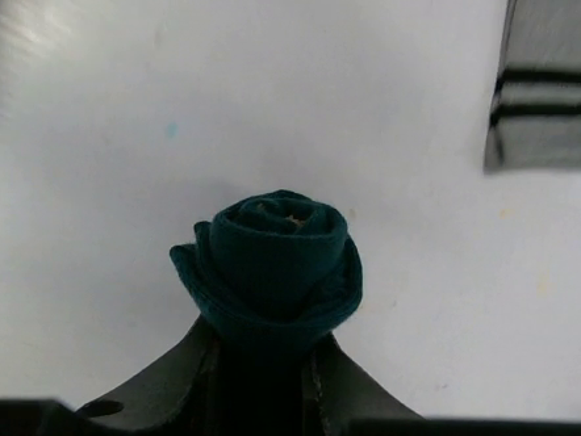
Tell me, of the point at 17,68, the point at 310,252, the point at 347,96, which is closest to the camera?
the point at 310,252

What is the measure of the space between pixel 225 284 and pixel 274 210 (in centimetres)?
2.5

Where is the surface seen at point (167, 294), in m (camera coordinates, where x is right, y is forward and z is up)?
(-0.059, 0.247, -0.037)

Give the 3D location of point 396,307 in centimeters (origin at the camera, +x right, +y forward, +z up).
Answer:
(6.3, 30.2, -5.4)

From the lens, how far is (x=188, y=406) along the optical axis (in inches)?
2.93

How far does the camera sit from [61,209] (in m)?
0.220

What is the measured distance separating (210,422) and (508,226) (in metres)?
0.296

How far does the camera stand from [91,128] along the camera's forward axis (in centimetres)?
21.8

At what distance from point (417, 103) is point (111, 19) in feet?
0.506

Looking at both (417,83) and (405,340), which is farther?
(405,340)

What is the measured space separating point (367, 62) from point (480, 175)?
0.100 metres

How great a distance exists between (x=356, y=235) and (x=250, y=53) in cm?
10.9

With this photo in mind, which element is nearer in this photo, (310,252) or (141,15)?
(310,252)

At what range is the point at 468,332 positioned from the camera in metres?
0.331

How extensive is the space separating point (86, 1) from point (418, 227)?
7.82 inches

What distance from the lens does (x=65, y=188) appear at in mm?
219

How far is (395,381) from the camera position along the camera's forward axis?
0.316 m

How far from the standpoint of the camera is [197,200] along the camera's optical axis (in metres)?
0.242

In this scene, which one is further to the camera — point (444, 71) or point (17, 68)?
point (444, 71)

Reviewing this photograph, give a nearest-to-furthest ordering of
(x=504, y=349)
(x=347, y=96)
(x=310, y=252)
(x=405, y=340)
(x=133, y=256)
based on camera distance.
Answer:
(x=310, y=252), (x=133, y=256), (x=347, y=96), (x=405, y=340), (x=504, y=349)

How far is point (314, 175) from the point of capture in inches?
10.32

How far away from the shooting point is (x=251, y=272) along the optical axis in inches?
4.39

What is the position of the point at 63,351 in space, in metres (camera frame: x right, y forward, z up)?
(-0.105, 0.234, -0.062)
